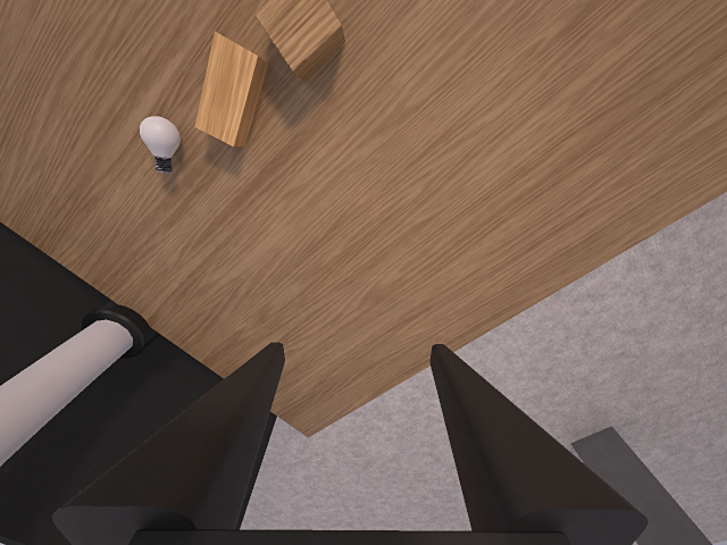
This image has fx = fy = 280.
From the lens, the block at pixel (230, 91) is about 27.2 centimetres away.
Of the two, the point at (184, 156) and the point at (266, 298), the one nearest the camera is the point at (184, 156).
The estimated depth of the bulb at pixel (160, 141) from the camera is 29.1 centimetres.
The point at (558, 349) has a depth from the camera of 154.4 centimetres.
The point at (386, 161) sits 32.6 centimetres from the camera.
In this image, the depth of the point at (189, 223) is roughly 36.2 centimetres.
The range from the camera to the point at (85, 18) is 27.5 centimetres.
